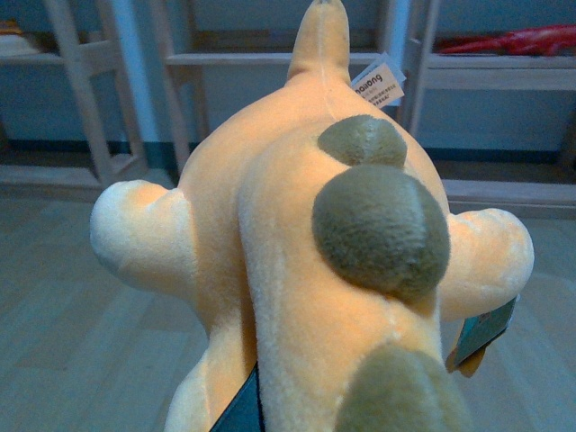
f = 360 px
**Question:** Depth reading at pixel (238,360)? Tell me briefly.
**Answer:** Somewhere near 10.5 cm.

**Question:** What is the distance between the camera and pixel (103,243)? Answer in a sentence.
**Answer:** It's roughly 13.1 cm from the lens.

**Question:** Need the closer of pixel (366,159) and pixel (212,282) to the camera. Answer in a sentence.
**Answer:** Pixel (366,159) is closer to the camera.

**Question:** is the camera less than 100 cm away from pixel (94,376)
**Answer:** yep

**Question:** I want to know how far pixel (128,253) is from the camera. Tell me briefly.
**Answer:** 12.6 cm.

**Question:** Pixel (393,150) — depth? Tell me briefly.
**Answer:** 7.0 cm.

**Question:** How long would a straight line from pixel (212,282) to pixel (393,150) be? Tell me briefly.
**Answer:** Around 7.2 cm.

